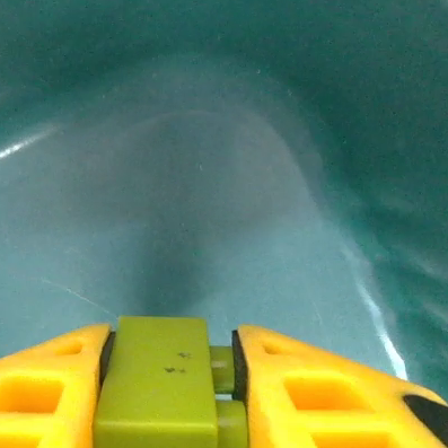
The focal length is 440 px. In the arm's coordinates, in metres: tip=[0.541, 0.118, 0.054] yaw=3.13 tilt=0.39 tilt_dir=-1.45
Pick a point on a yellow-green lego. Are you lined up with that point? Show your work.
Yellow-green lego: at (154, 387)
Going straight down, the gripper lands at: (176, 346)
Error right in the picture ≈ -0.003 m
Error up in the picture ≈ 0.000 m
Picture right, in the arm's axes = (cos(yaw), sin(yaw)) = (cos(3.13), sin(3.13)) = (-1.000, 0.012)
Picture up, in the arm's axes = (-sin(yaw), cos(yaw)) = (-0.012, -1.000)
Move = error right × picture right + error up × picture up = -0.003 × (-1.000, 0.012) + 0.000 × (-0.012, -1.000) = (0.003, 0.000) m
Goal = tip + move = (0.541, 0.118) + (0.003, 0.000) = (0.544, 0.118) m
Distance to move = √(0.003² + 0.000²) = 0.003 m
Lined up (within 0.02 m)? 0.003 < 0.02, so yes
